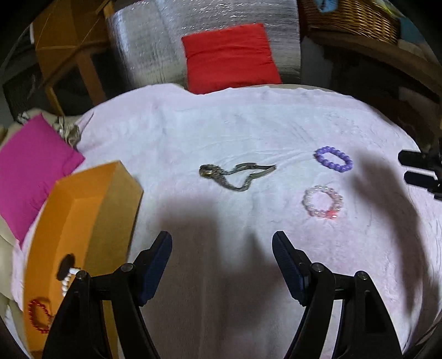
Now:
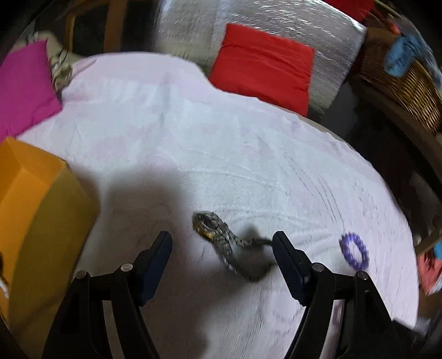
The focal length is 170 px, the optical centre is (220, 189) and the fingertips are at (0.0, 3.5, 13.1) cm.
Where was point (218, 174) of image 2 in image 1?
[210, 146]
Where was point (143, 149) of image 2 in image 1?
[159, 152]
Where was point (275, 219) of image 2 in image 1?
[251, 155]
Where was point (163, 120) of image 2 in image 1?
[165, 131]
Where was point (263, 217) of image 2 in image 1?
[243, 156]
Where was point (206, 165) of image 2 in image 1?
[202, 143]
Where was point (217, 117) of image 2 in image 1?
[203, 113]
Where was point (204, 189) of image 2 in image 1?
[204, 156]
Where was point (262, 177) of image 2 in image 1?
[239, 136]
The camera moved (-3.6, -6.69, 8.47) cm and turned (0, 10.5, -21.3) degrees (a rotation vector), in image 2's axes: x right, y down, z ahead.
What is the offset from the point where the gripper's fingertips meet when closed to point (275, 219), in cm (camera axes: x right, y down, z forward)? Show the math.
In image 1: (251, 155)
Lens distortion: small
Corrected for the turn = (251, 155) rotated by (0, -10.5, 21.3) degrees = (230, 163)
Parallax in y = 163 - 219 = -56 px
Pixels from centre = 163 - 189 = -26 px
Depth = (focal length * move down - pixels from centre * move ahead) / parallax = (170 * (-6.69) - (-26) * 8.47) / (-56) = (-1137.3 - (-220.22)) / (-56) = -917.08 / (-56) = 16.4 cm
Right of the camera ~ 5.5 cm
Down from the camera ~ 3.0 cm
From the fingertips = (right, down, depth) - fingertips = (5.5, 3.0, 16.4) - (0.0, 3.5, 13.1) = (5.5, -0.5, 3.3) cm
Is that point where the fingertips would close? no
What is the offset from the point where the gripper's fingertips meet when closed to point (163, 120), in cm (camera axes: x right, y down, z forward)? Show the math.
In image 1: (165, 131)
Lens distortion: too large to triangulate
Depth ~ 23.8 cm
Right of the camera ~ -8.9 cm
Down from the camera ~ -10.7 cm
From the fingertips = (right, down, depth) - fingertips = (-8.9, -10.7, 23.8) - (0.0, 3.5, 13.1) = (-8.9, -14.2, 10.7) cm
Is that point where the fingertips would close? no
